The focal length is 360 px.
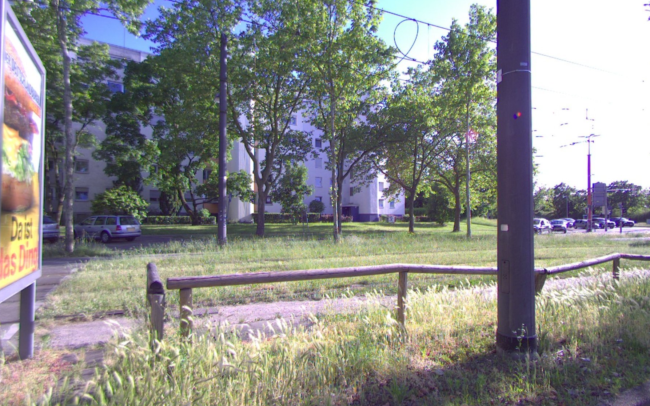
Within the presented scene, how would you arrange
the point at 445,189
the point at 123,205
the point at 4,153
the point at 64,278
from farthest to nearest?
1. the point at 445,189
2. the point at 123,205
3. the point at 64,278
4. the point at 4,153

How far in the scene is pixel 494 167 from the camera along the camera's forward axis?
3.53m

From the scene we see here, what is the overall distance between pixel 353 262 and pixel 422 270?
1.88 metres

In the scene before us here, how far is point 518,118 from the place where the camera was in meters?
3.40

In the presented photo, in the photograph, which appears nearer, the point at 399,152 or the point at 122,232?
the point at 122,232

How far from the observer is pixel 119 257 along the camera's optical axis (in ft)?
32.9

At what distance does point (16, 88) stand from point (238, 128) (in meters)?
20.1

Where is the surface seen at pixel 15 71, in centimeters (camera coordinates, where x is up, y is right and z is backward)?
(98, -239, -277)

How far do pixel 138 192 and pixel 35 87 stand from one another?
40351 millimetres

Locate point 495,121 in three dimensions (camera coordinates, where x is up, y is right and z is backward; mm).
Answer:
(766, 1672, -3520)

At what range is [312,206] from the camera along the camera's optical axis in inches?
1954

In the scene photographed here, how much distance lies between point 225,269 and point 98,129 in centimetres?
3728

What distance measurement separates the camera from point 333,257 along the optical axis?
11.4 metres

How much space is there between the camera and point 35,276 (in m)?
7.79

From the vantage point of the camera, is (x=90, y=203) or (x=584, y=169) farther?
(x=584, y=169)

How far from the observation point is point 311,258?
11.0 meters

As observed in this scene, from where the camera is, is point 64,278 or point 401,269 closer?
point 64,278

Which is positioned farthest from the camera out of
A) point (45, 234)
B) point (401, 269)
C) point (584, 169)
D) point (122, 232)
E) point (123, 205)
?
point (584, 169)

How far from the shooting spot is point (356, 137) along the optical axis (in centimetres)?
2668

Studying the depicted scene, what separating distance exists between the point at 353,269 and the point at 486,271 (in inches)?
180

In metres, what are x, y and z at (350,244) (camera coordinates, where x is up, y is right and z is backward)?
(-1.53, 0.98, -13.76)

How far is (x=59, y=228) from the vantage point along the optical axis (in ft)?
46.1

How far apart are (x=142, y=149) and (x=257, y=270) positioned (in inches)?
1328
